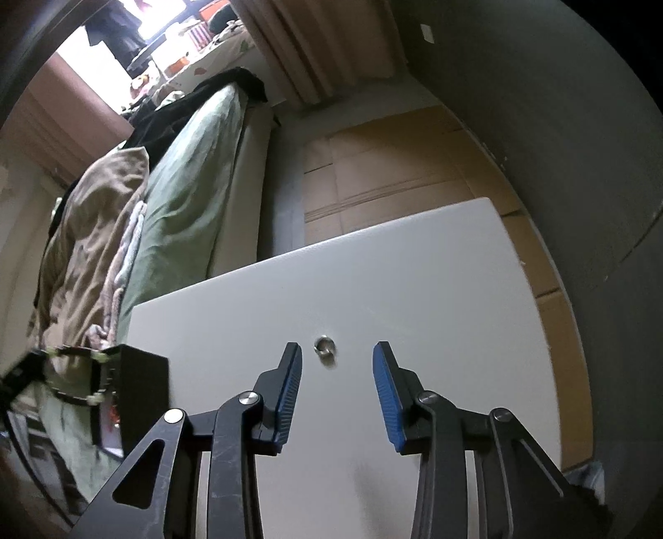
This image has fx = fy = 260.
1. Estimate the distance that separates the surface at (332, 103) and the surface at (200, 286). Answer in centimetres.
136.7 centimetres
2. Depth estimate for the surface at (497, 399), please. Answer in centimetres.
11.1 centimetres
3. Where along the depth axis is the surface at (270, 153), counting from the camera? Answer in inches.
44.4 inches
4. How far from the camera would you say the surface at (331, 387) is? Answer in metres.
0.153 metres
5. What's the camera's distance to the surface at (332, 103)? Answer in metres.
1.154 metres
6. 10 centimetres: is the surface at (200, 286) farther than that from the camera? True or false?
true
